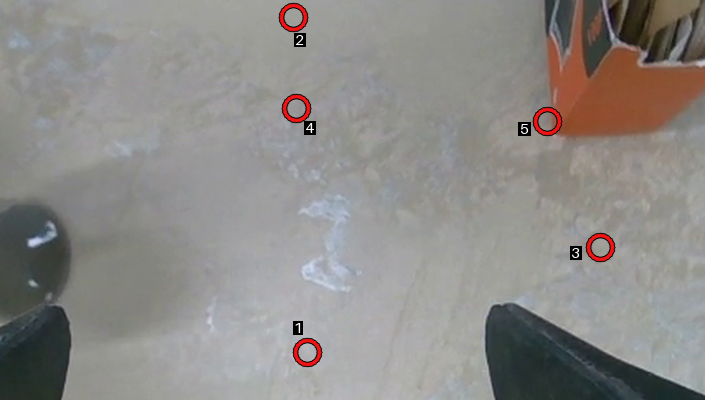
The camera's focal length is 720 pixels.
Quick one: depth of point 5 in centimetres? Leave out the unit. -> 42.1
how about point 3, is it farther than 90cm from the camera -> no
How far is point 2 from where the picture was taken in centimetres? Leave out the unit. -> 47.2
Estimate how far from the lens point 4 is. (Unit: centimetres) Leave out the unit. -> 46.1
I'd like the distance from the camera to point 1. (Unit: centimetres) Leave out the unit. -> 43.4
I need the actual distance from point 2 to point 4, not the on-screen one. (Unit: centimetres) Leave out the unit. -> 6.1
